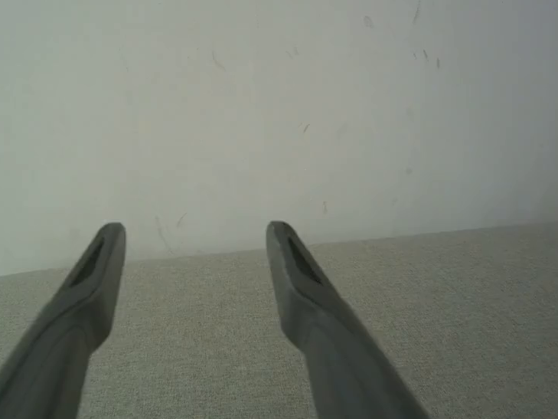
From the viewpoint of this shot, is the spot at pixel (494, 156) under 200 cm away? Yes
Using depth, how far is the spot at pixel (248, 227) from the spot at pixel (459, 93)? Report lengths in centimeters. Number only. 36.9
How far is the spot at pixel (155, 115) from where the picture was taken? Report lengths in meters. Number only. 0.508
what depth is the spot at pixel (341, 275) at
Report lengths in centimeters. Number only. 40.2
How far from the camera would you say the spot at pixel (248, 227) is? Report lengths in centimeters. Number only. 62.6
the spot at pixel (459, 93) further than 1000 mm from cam No
